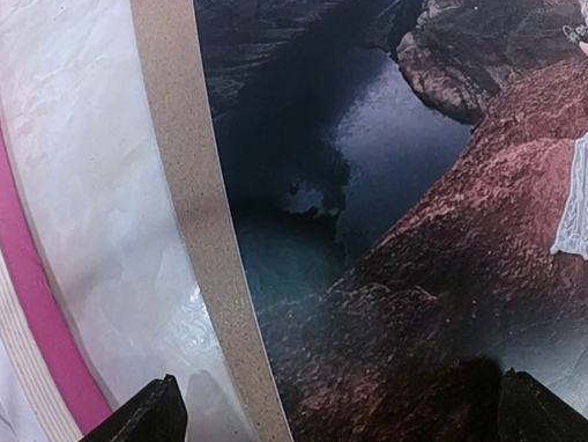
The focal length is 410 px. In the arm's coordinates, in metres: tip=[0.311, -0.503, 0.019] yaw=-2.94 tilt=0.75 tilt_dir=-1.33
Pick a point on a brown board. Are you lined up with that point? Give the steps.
Brown board: at (183, 154)
Spot straight below the gripper: (339, 398)
Gap right in the picture ≈ -0.048 m
Gap up in the picture ≈ 0.071 m
Picture right, in the arm's axes = (cos(yaw), sin(yaw)) = (cos(-2.94), sin(-2.94)) = (-0.980, -0.200)
Picture up, in the arm's axes = (-sin(yaw), cos(yaw)) = (0.200, -0.980)
Move = gap right * picture right + gap up * picture up = -0.048 * (-0.980, -0.200) + 0.071 * (0.200, -0.980) = (0.061, -0.060) m
Goal = tip + move = (0.311, -0.503) + (0.061, -0.060) = (0.372, -0.563) m
Length of the move = sqrt(0.061^2 + (-0.060)^2) = 0.086 m
Lined up (within 0.02 m)? 0.086 >= 0.02, so no
